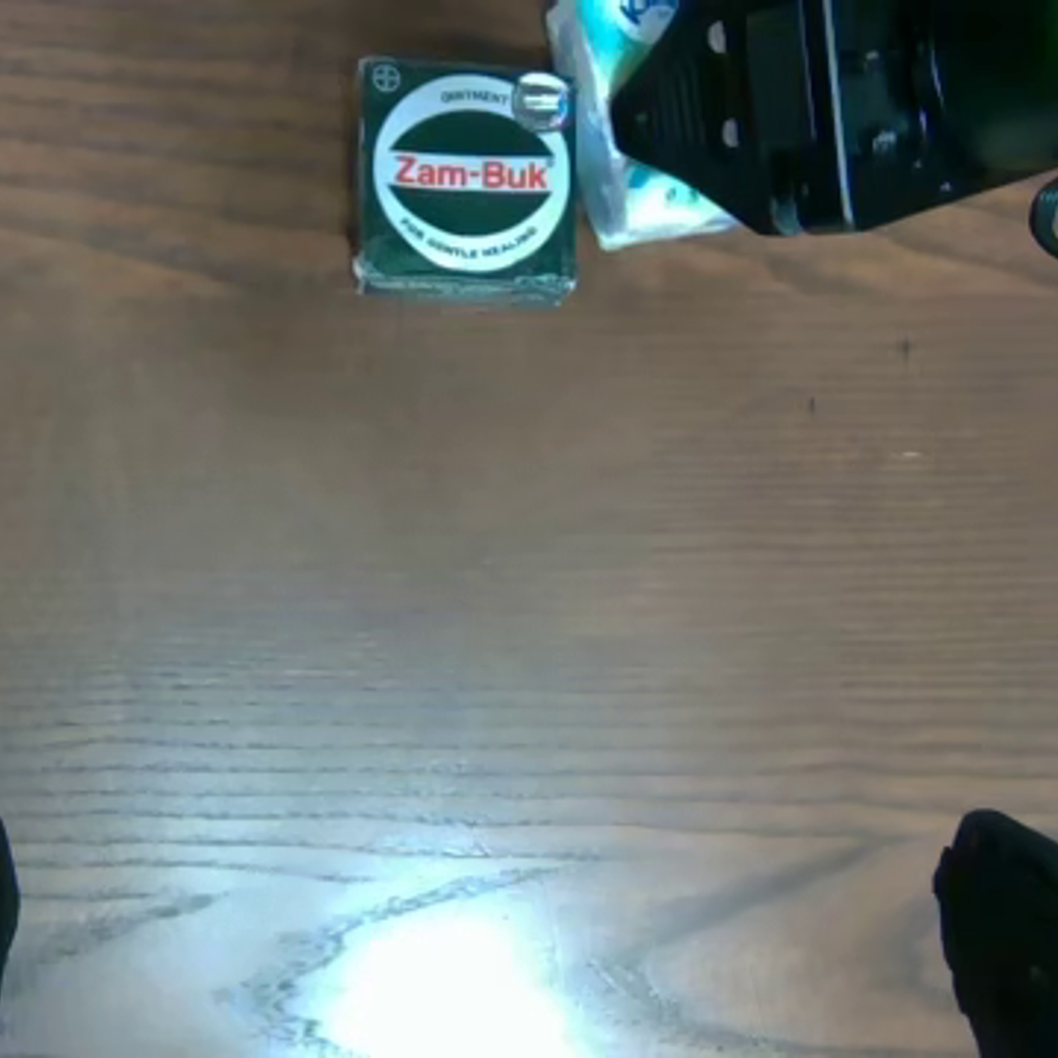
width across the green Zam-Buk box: 60 millimetres.
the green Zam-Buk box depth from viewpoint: 269 millimetres.
